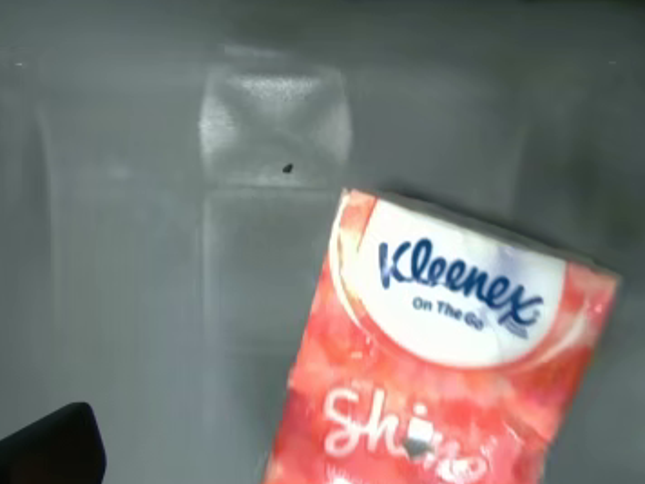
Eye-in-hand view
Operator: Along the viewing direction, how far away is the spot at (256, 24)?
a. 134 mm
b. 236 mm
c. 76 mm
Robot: a.
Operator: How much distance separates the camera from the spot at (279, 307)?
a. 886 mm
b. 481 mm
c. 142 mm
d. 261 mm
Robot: c.
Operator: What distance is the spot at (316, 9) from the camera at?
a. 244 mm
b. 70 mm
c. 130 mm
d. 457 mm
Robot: c.
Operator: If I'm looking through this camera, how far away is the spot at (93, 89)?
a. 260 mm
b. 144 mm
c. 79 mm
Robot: b.
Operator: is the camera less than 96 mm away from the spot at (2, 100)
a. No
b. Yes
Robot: a.
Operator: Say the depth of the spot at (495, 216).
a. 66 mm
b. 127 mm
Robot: b.
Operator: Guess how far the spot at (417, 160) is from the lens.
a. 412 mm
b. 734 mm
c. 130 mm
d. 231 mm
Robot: c.
